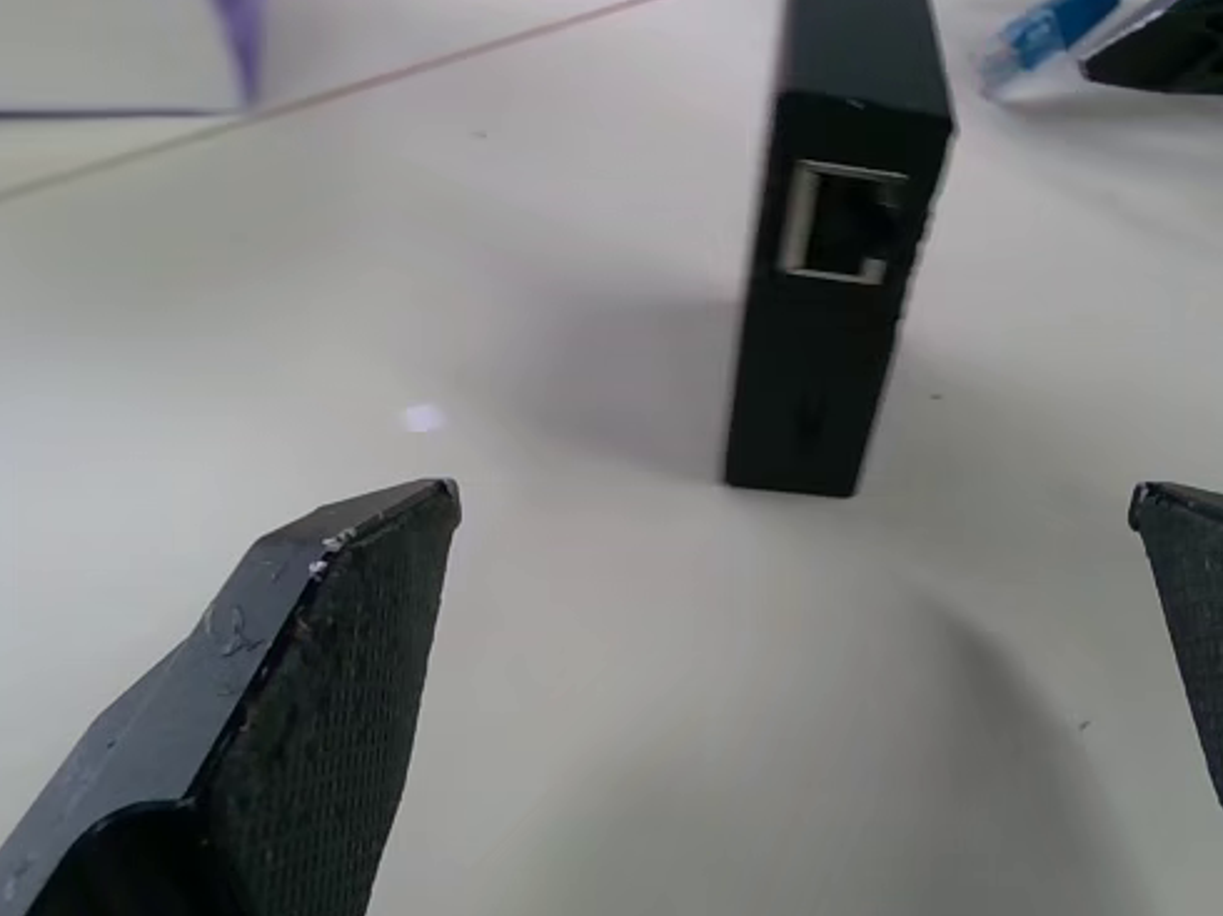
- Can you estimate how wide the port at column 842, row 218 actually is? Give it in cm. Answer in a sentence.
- Edge to edge, the port at column 842, row 218 spans 1.3 cm.
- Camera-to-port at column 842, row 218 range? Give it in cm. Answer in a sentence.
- In this image, the depth of the port at column 842, row 218 is roughly 11.5 cm.
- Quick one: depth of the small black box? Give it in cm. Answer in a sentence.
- Along the camera's viewing axis, the small black box is 10.7 cm out.
